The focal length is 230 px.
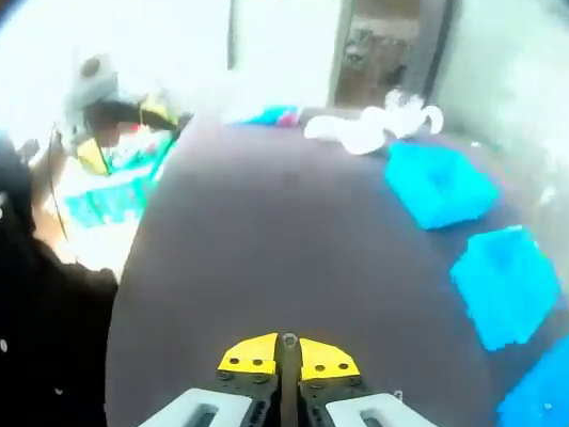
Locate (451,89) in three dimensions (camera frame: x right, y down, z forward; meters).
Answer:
(0.486, -0.388, 0.464)

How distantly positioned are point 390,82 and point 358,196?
1405 millimetres

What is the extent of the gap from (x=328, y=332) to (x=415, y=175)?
0.205 m

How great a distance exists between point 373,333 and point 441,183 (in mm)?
299

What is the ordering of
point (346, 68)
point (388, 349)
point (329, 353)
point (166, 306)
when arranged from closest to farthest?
point (329, 353)
point (388, 349)
point (166, 306)
point (346, 68)

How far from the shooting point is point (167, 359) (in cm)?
13.0

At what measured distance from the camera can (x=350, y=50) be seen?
112.8 cm

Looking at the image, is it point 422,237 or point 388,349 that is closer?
point 388,349

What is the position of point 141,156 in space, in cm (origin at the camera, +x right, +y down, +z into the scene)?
(-85.0, -35.5, 112.6)

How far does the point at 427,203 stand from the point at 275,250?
7.17 inches

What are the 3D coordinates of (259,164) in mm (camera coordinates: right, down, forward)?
(-35, -69, 316)

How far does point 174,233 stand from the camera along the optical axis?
22.1 centimetres

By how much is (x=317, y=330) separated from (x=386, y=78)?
1571 millimetres

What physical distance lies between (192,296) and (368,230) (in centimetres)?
18.9

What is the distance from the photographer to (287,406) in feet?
0.370

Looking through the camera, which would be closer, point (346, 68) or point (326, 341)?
point (326, 341)

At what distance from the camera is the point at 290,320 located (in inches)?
6.37

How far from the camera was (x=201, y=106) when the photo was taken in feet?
4.888

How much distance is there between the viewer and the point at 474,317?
149 mm

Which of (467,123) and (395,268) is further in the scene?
(467,123)

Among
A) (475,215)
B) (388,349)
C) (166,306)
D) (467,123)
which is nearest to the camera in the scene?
(388,349)

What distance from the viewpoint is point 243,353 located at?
77 mm

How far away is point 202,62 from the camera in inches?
49.35
